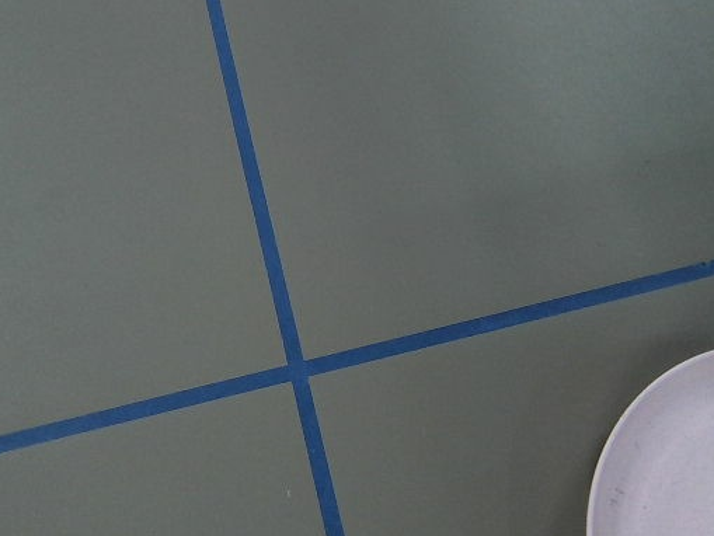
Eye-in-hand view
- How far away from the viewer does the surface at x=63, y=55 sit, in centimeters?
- About 45.7 cm
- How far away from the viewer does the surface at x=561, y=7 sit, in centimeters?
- About 47.8 cm
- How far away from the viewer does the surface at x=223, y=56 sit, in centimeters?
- About 45.9 cm
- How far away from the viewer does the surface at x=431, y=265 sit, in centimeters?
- About 41.8 cm
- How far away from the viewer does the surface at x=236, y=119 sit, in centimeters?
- About 44.5 cm
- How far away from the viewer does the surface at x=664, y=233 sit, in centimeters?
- About 42.8 cm
